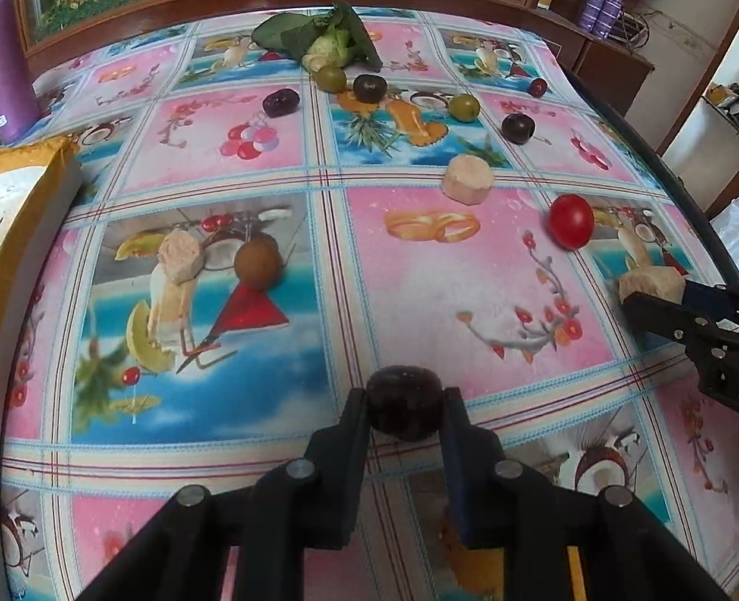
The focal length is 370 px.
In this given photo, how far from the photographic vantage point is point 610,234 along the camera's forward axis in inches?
8.41

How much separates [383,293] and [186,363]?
0.093 m

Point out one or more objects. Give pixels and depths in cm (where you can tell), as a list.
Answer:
- gold-rimmed tray (21, 227)
- dark round plum (404, 401): 10.8 cm

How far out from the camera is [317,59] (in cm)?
26.0

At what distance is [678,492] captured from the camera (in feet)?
0.387

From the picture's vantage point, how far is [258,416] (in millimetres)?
132

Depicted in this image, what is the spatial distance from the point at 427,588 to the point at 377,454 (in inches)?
2.22

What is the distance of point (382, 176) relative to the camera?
211 millimetres

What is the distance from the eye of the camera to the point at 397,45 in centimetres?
33.8

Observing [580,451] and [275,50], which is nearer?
[580,451]

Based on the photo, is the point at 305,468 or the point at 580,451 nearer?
the point at 305,468

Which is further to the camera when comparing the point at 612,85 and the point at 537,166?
the point at 612,85

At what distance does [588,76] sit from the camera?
3.261 feet

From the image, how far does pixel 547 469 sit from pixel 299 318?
0.409 feet

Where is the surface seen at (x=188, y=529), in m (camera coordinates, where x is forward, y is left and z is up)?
(0.054, 0.036, -0.043)

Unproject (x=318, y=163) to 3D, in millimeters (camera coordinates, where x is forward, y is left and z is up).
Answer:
(211, 32, 83)

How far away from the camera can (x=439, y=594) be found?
0.326 feet

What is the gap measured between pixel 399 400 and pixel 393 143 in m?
0.185
